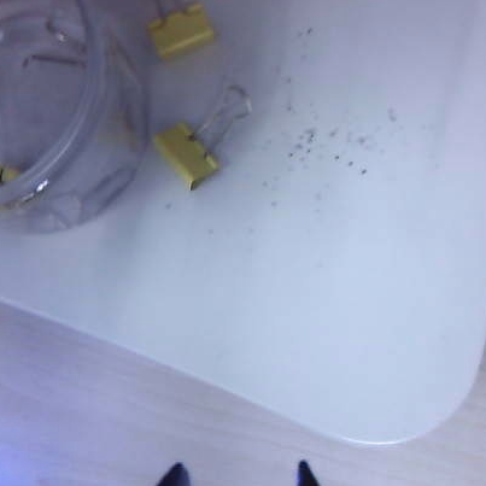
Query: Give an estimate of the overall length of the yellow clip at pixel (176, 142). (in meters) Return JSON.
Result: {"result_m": 0.026}
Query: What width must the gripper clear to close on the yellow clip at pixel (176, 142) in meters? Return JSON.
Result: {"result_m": 0.016}
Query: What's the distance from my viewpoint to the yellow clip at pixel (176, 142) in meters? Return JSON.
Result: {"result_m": 0.235}
